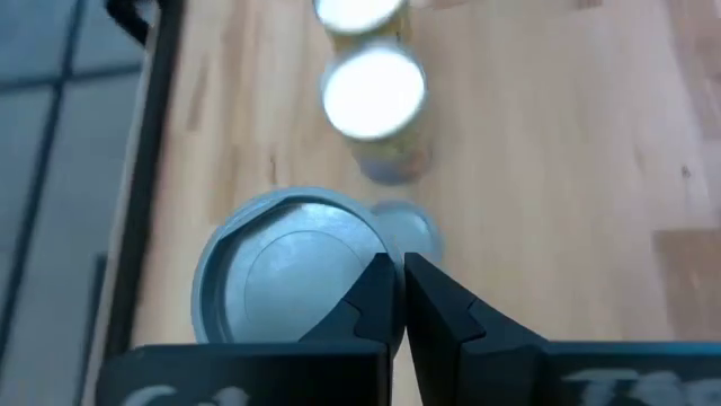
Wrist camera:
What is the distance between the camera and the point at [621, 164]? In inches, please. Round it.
12 inches
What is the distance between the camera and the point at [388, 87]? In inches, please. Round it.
9 inches
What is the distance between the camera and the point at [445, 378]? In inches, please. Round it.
3 inches
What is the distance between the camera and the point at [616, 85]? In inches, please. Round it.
13 inches
